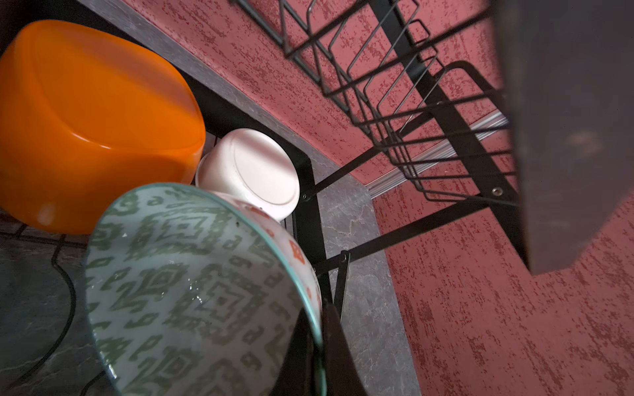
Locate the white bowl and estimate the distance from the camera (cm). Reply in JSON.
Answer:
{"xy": [254, 168], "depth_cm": 22.1}

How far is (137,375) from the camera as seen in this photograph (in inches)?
4.44

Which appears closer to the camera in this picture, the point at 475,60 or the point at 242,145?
the point at 242,145

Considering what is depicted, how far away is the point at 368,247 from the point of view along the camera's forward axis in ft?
0.760

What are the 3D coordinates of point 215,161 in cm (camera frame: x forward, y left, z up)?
(20.3, 8.8, 2.7)

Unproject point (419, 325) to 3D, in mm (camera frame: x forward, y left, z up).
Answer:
(510, -244, -285)

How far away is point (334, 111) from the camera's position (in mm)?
477

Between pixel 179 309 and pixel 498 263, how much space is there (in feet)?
1.845

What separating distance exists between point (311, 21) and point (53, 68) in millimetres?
328

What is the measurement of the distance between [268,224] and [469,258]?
1.828 ft

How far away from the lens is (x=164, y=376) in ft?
0.386

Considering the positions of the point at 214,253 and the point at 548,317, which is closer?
the point at 214,253

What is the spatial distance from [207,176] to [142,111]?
81 millimetres

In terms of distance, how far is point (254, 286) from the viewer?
13.4cm

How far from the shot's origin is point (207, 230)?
12.7cm

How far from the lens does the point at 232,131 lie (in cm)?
22.5

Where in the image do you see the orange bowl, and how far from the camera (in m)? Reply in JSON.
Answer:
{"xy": [92, 120], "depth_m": 0.111}

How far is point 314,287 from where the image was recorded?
0.079 metres

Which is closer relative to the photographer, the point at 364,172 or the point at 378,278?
the point at 378,278

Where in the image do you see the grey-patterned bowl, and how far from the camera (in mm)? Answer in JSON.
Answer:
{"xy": [185, 291], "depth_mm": 135}
